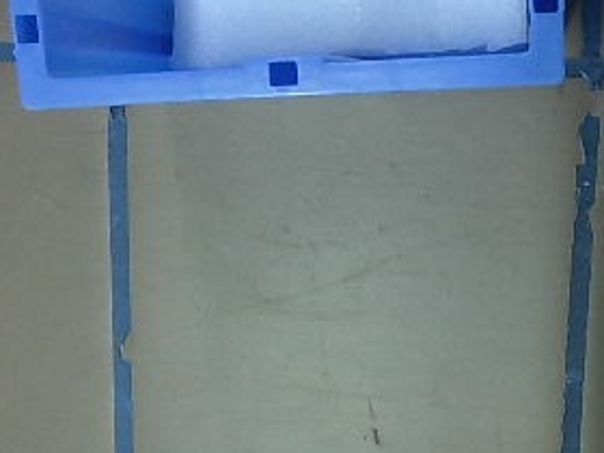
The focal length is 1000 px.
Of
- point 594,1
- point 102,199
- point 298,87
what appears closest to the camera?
point 298,87

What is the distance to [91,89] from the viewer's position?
385 millimetres

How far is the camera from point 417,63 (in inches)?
14.01

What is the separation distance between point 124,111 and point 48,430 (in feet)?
0.589

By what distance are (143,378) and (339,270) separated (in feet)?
0.405

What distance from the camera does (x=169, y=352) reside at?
1.783 ft

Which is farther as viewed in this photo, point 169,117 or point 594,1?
point 169,117

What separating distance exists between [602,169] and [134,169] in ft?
0.783

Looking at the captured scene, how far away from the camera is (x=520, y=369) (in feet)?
1.645

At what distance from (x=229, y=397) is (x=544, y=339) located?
6.70 inches

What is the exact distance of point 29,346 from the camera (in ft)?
1.840

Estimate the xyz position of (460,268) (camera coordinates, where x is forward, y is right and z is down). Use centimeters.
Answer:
(50.3, 8.0, 2.1)

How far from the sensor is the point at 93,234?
0.545 m

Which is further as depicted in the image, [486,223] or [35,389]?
[35,389]

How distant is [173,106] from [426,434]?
0.698ft

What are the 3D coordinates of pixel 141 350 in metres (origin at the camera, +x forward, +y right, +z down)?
(0.547, -0.085, 0.067)

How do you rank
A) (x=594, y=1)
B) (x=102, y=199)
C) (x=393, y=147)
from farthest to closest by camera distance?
(x=102, y=199), (x=393, y=147), (x=594, y=1)

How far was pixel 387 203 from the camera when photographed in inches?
19.97

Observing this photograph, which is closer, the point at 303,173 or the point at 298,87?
the point at 298,87

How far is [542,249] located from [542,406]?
8.2 cm

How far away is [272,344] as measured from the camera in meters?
0.530

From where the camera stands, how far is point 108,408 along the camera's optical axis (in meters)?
0.555

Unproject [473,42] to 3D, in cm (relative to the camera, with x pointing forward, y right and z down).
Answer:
(45.8, 7.8, -8.5)
